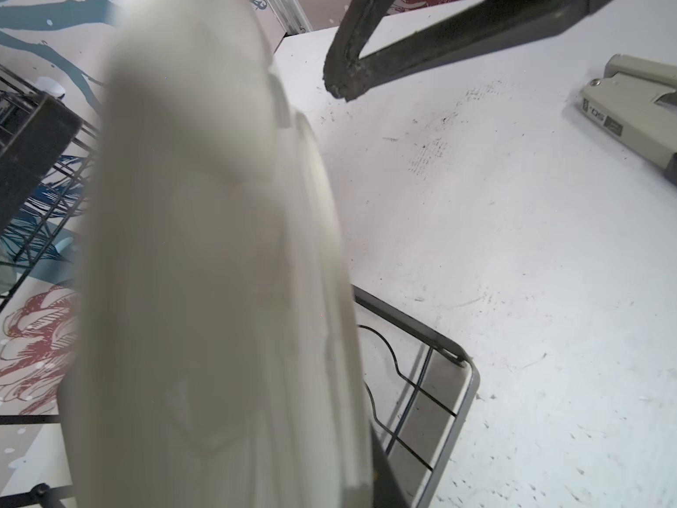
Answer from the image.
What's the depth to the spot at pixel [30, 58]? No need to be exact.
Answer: 38 cm
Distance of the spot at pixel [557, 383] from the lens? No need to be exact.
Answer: 21 cm
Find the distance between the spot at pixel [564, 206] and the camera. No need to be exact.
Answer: 25 cm
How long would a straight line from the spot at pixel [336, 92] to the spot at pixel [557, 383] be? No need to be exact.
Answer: 22 cm
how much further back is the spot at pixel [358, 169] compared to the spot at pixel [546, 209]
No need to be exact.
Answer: 11 cm
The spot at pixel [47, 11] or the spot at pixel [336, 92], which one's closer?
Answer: The spot at pixel [336, 92]
